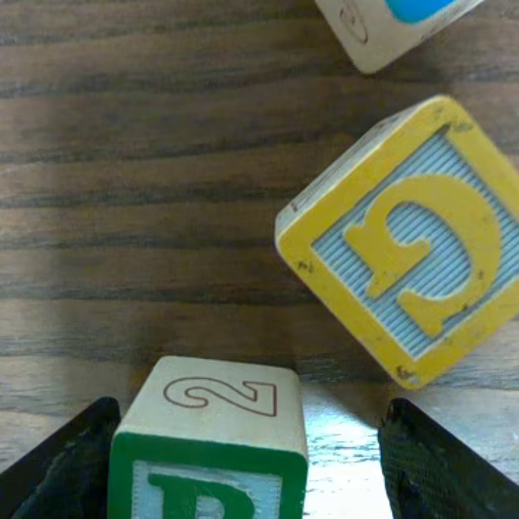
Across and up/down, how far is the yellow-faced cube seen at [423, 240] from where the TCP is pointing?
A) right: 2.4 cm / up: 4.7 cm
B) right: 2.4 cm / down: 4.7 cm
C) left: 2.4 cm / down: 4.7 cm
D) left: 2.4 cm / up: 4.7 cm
A) right: 2.4 cm / up: 4.7 cm
